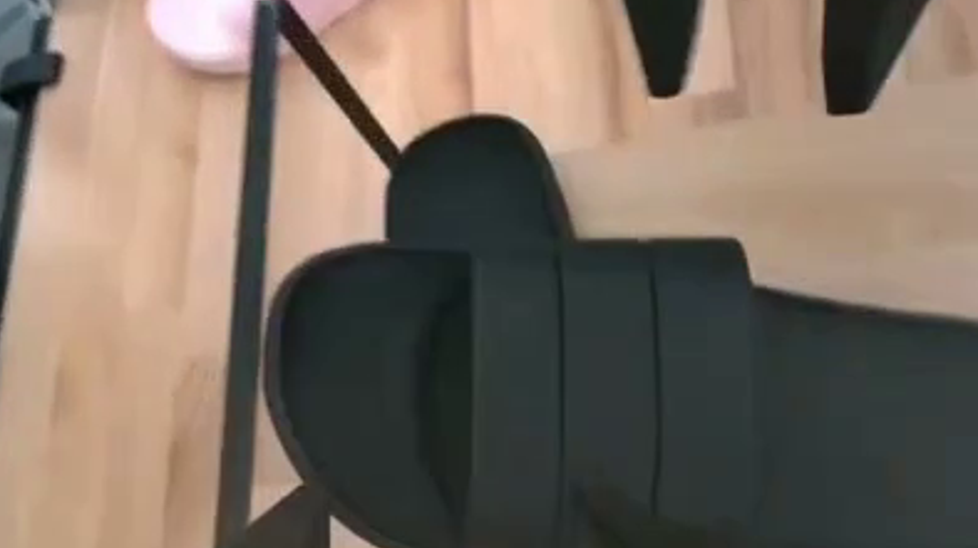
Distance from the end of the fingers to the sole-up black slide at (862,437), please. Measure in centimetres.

18.3cm

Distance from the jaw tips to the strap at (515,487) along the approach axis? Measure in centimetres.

9.6cm

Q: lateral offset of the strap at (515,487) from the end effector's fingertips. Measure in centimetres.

2.5cm to the right

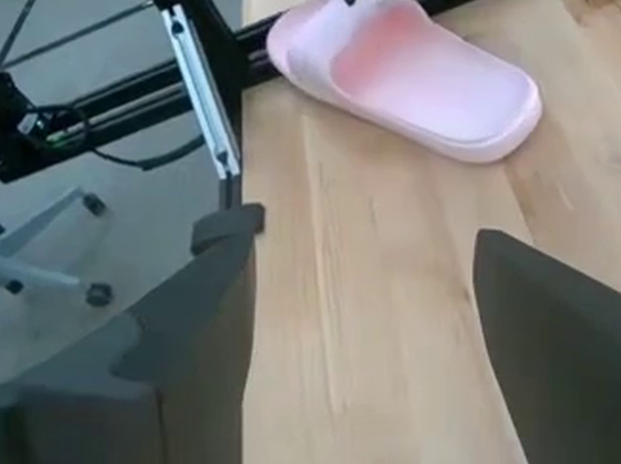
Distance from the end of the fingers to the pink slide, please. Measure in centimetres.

37.5cm

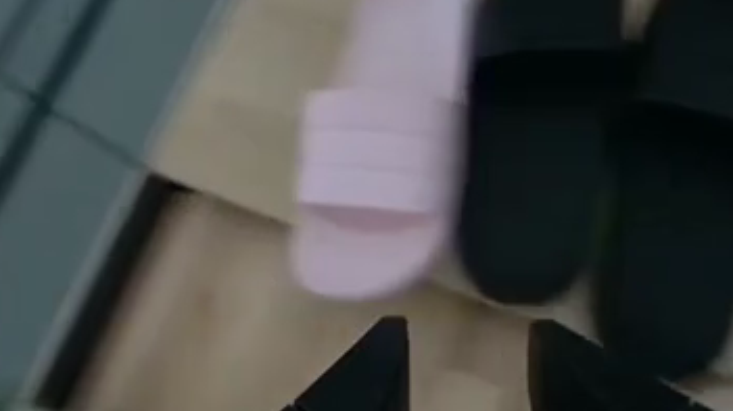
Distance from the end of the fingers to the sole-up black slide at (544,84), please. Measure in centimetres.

33.8cm

